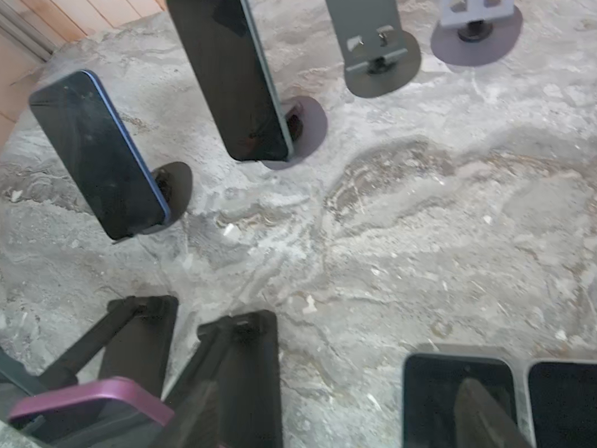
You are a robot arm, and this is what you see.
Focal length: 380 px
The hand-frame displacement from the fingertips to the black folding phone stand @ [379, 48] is 32 millimeters to the right, 43 millimeters up and 300 millimeters forward.
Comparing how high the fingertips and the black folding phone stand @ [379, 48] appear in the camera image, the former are lower.
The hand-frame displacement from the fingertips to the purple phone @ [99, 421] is 117 millimeters to the left, 86 millimeters down and 52 millimeters forward.
